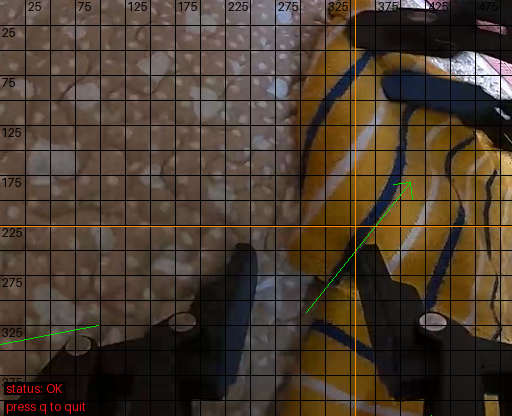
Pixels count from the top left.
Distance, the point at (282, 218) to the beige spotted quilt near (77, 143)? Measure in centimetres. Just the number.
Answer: 7.9
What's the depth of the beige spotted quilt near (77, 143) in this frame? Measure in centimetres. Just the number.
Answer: 10.6
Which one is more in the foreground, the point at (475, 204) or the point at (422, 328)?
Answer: point at (422, 328)
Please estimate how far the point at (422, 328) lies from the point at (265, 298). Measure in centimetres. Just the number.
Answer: 5.7
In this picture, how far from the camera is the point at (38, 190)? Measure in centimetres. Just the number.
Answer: 9.4
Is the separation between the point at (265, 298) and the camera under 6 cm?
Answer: no
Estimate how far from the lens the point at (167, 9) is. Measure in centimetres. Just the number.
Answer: 14.6
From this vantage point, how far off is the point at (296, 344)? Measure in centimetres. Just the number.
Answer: 11.8
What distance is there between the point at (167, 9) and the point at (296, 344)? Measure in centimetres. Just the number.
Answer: 15.3
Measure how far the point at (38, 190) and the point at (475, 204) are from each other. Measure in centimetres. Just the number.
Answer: 20.9
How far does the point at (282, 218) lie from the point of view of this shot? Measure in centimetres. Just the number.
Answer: 13.6
